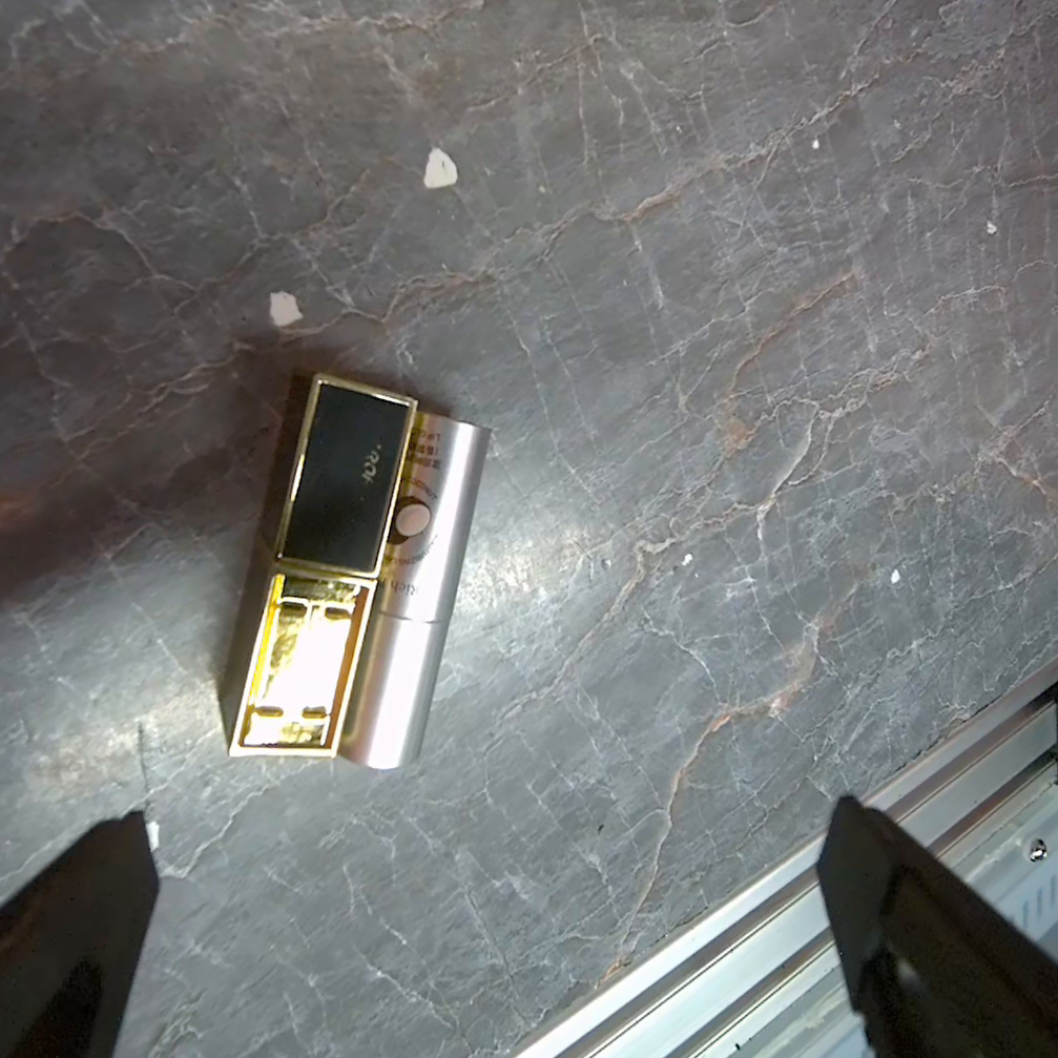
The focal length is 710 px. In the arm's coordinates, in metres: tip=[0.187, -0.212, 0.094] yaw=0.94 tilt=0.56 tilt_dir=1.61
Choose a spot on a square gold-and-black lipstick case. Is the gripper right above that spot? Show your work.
Square gold-and-black lipstick case: pixel (303, 621)
Spot straight below the gripper: (356, 659)
Gap right in the picture ≈ -0.011 m
Gap up in the picture ≈ 0.010 m
Picture right, in the arm's axes = (cos(yaw), sin(yaw)) = (cos(0.94), sin(0.94)) = (0.590, 0.808)
Picture up, in the arm's axes = (-sin(yaw), cos(yaw)) = (-0.808, 0.590)
Move = gap right × picture right + gap up × picture up = -0.011 × (0.590, 0.808) + 0.010 × (-0.808, 0.590) = (-0.015, -0.003) m
Target = tip + move = (0.187, -0.212) + (-0.015, -0.003) = (0.172, -0.215) m
Distance to move = √((-0.015)² + (-0.003)²) = 0.015 m
Lined up (within 0.02 m)? 0.015 < 0.02, so yes
